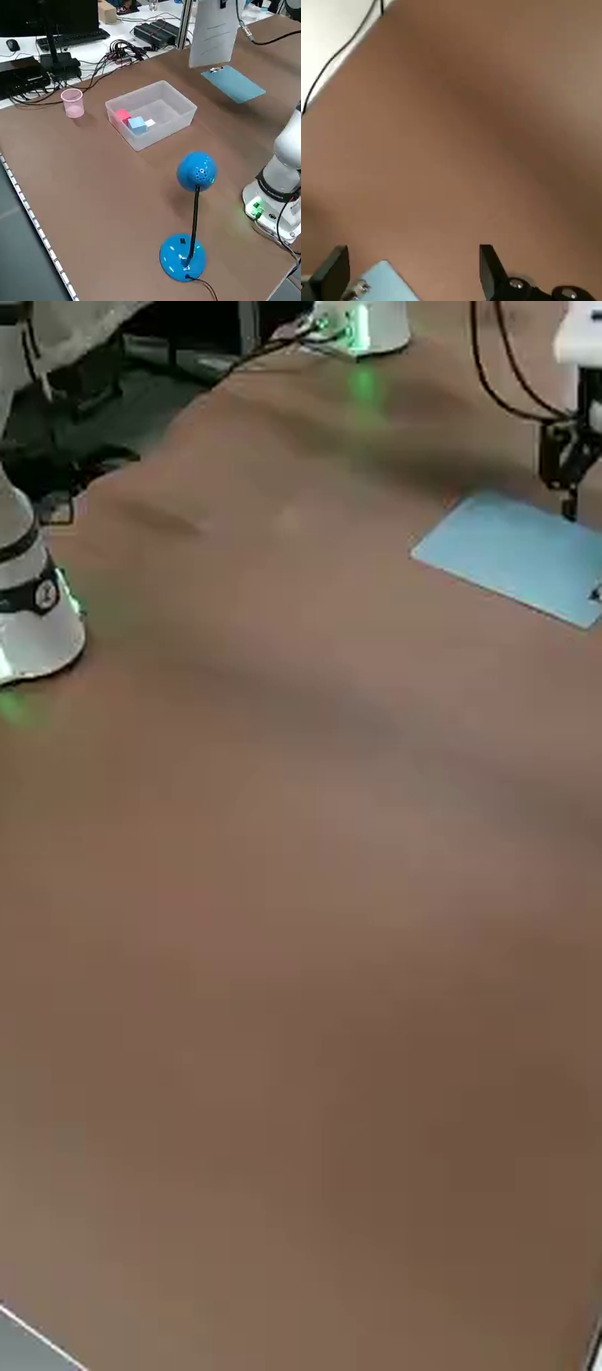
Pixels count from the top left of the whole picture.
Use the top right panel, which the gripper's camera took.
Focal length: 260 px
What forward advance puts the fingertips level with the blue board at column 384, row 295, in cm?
~30.5 cm
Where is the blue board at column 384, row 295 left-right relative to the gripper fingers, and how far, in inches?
3.2 in left
